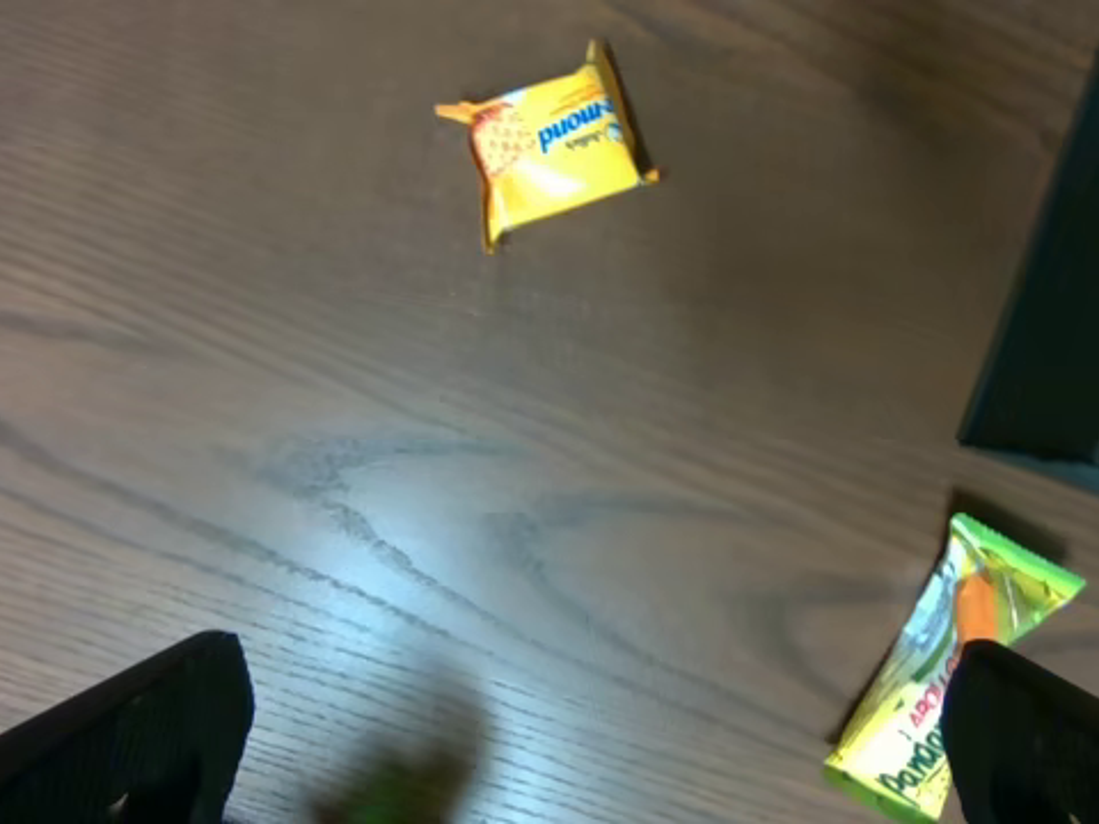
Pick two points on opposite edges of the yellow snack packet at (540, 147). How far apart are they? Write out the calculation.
Physical size ~ 6.0 cm
Opposite edges: (481, 172), (624, 112)
Size in pixels = sqrt((624 - 481)**2 + (172 - 112)**2) = 155 px
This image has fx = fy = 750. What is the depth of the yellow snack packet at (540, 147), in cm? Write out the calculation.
Depth = focal length * physical size / size in pixels = 750 * 6.0 / 155 = 29.0 cm
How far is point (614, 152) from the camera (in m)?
0.287
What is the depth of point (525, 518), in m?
0.317
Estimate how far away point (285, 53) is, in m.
0.311
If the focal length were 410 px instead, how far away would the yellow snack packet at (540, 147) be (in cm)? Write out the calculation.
Depth = focal length * physical size / size in pixels = 410 * 6.0 / 155 = 15.9 cm
